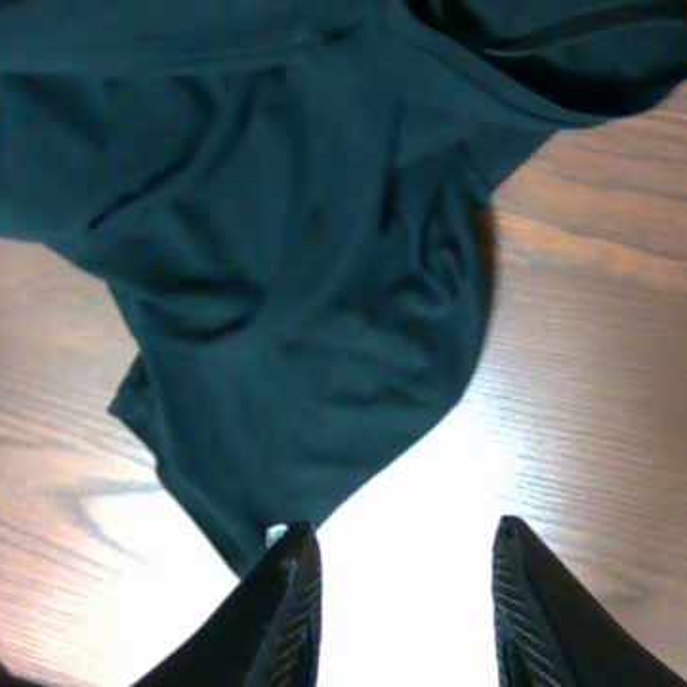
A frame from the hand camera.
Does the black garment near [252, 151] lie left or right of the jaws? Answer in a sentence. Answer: That's left.
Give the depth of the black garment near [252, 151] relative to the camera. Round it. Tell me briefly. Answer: Around 34 centimetres.
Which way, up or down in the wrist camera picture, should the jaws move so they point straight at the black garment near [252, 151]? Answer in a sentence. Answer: Head up to aim at the black garment near [252, 151].
